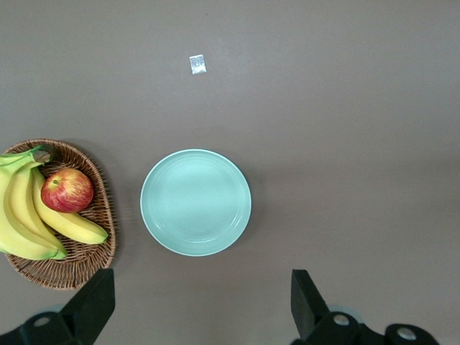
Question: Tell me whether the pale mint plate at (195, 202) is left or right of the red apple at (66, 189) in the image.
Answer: Right.

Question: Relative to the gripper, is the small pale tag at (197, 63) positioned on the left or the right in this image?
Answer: Left.

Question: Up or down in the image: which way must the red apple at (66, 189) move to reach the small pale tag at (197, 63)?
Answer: Up.

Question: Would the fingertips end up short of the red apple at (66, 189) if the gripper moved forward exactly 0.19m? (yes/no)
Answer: Yes.

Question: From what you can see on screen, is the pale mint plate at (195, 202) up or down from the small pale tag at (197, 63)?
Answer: Down.

